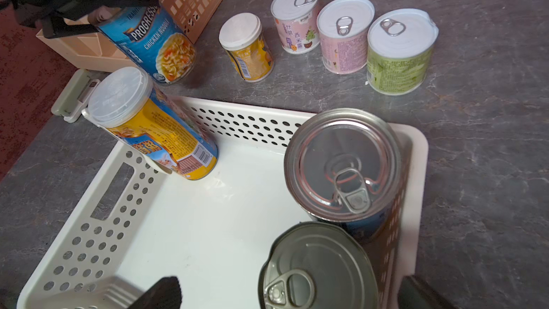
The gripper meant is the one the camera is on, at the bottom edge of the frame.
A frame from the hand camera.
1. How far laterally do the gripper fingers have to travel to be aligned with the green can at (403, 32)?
Right: 13.7 centimeters
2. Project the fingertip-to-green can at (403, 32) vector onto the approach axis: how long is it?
Approx. 24.9 centimeters
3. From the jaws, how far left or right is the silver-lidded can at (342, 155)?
Right: 4.2 centimeters
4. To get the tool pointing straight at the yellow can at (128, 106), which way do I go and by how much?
Left: 14.9 centimeters, up: 2.7 centimeters
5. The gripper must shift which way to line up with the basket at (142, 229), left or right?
Left
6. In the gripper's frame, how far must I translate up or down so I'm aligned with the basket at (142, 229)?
Down: 14.3 centimeters
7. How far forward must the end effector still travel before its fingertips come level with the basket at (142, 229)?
Approx. 18.7 centimeters
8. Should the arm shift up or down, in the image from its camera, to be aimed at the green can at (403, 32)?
Up
